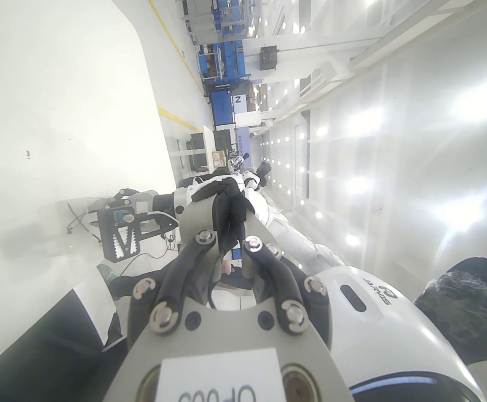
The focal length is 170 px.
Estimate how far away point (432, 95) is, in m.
2.970
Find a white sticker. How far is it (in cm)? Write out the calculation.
Location: (245, 376)
Opposite edges: (159, 374), (280, 374)
Size in the image = 280 - 159 = 121 px
Actual size ≈ 3.5 cm
Depth = focal length * actual size / size in the image = 170 * 3.5 / 121 = 4.9 cm
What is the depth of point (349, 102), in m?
4.407
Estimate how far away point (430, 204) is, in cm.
308.5
